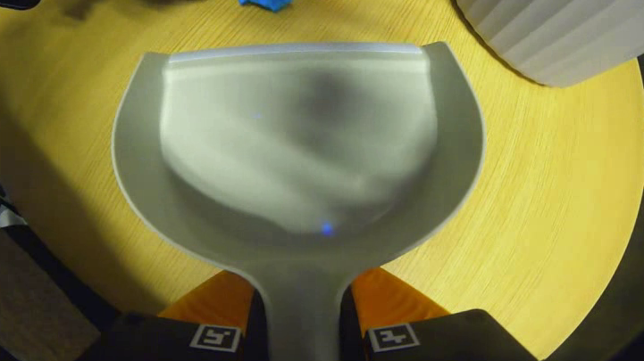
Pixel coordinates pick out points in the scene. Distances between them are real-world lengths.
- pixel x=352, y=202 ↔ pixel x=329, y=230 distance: 23 mm
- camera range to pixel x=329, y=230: 166 mm
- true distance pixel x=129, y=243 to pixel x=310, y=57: 205 mm
